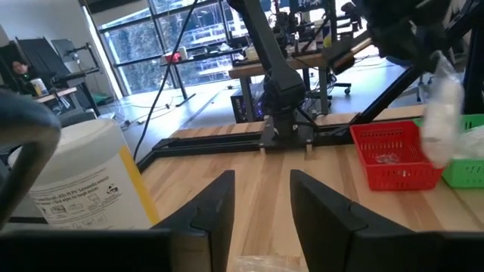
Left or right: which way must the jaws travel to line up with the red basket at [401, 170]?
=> Right
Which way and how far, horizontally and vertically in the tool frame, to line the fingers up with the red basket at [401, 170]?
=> 222 millimeters right; 112 millimeters down
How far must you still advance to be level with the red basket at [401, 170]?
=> 226 millimeters
